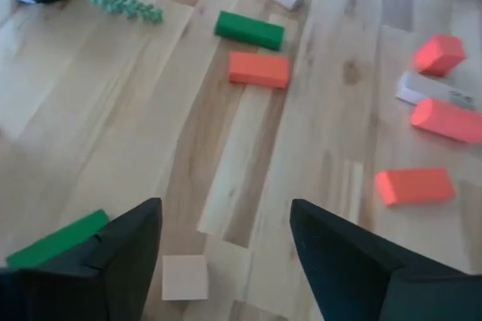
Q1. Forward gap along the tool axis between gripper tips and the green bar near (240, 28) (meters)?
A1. approximately 0.252 m

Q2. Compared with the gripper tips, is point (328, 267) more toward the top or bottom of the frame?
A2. bottom

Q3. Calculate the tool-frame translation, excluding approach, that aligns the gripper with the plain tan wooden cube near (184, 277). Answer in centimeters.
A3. left by 2.6 cm and down by 9.5 cm

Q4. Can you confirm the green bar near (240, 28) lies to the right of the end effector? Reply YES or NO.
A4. YES

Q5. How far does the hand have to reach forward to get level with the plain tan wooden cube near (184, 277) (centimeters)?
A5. approximately 7.3 cm

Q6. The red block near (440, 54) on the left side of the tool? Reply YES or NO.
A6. NO

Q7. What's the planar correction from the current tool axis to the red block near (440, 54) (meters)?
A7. right by 0.240 m and up by 0.060 m

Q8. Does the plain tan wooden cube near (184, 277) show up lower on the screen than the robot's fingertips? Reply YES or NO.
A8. YES

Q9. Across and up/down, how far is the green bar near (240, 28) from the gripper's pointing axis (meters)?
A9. right by 0.028 m and up by 0.087 m

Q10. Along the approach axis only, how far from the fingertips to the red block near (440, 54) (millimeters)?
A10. approximately 231 mm

